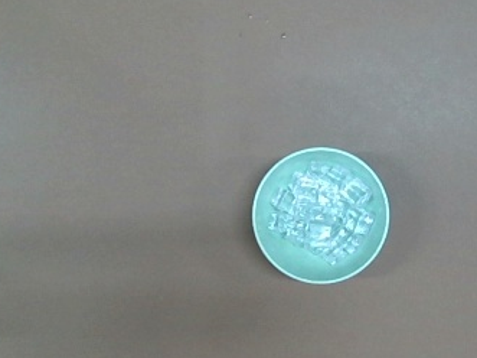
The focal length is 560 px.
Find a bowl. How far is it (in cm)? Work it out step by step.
Location: (293, 260)
Edges: (252, 215), (388, 215)
Size in pixels = 388 - 252 = 136 px
Real size ≈ 13.5 cm
Distance from the camera = focal length · real size / size in pixels = 560 · 13.5 / 136 = 55.6 cm
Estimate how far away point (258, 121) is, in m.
0.590
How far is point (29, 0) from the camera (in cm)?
58.2
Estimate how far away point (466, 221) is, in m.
0.595
